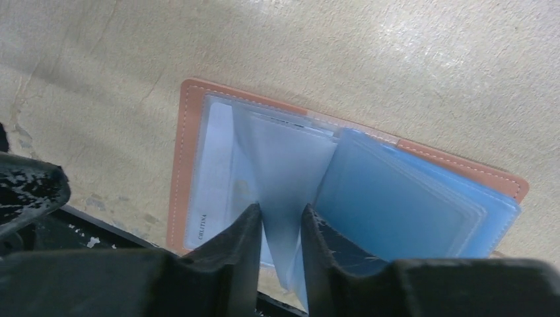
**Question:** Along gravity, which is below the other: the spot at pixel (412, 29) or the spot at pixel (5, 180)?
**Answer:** The spot at pixel (412, 29)

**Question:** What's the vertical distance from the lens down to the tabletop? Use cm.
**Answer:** ~13.2 centimeters

